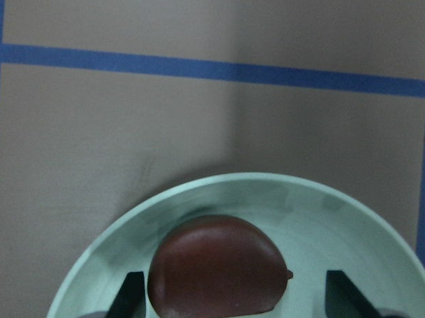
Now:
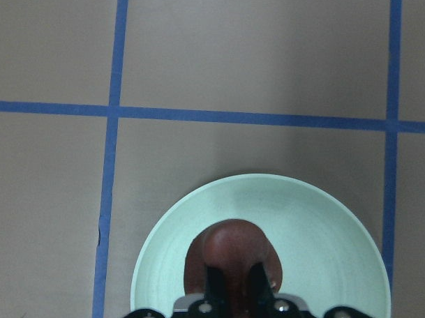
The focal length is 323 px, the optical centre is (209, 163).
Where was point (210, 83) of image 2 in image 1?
[160, 9]
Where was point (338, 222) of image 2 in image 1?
[360, 238]
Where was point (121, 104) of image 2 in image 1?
[4, 41]
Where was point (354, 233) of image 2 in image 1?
[382, 256]
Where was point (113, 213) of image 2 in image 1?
out of view
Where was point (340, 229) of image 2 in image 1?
[360, 249]
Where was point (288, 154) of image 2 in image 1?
[283, 130]
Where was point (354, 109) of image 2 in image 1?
[383, 63]
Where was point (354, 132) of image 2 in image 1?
[382, 99]
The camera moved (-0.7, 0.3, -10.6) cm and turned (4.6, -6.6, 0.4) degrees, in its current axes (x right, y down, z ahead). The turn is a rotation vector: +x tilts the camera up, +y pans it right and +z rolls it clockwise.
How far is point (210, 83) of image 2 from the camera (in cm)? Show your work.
In image 1: (160, 9)
Lens distortion: small
Without the rotation = (160, 9) rotated by (-4.6, 6.6, -0.4) degrees = (198, 41)
Parallax in y = 41 - 83 = -42 px
Pixels from centre = 41 - 163 = -122 px
Depth = (focal length × move down - pixels from centre × move ahead) / parallax = (323 × 0.3 - (-122) × (-10.6)) / (-42) = (96.9 - 1293.2) / (-42) = -1196.3 / (-42) = 28.5 cm
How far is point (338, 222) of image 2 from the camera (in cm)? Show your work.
In image 1: (360, 238)
Lens distortion: small
Without the rotation = (360, 238) rotated by (-4.6, 6.6, -0.4) degrees = (413, 271)
Parallax in x = 413 - 338 = 75 px
Pixels from centre = 413 - 209 = 204 px
Depth = (focal length × move right - pixels from centre × move ahead) / parallax = (323 × (-0.7) - 204 × (-10.6)) / 75 = (-226.1 - (-2162.4)) / 75 = 1936.3 / 75 = 25.8 cm
